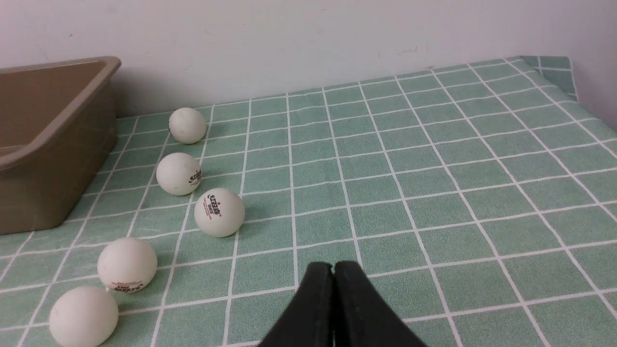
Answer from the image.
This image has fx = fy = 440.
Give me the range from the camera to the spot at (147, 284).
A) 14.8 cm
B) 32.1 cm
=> B
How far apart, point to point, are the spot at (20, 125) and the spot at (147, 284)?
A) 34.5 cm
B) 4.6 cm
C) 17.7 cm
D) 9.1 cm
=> A
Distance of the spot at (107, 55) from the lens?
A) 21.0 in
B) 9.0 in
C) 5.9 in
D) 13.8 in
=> A
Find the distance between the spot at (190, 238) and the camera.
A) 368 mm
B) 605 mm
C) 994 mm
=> A
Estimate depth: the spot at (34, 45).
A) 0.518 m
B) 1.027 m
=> A
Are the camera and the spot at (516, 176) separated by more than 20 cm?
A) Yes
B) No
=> A
